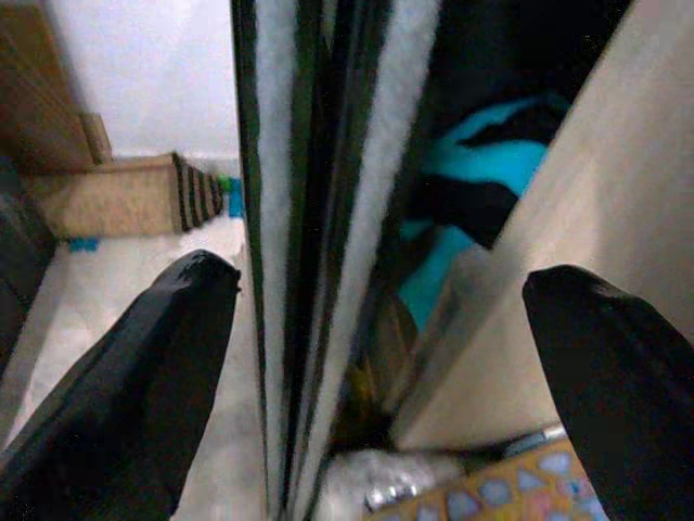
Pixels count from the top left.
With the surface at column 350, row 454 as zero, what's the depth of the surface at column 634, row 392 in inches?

-16.5 inches.

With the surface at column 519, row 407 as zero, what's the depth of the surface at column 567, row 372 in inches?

-13.6 inches.

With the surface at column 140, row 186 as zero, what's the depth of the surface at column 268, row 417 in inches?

-26.4 inches.

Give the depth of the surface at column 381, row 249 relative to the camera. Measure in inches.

Somewhere near 5.5 inches.

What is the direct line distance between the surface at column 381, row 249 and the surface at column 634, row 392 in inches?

~3.3 inches

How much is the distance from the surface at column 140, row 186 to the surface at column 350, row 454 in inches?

My estimate is 31.2 inches.

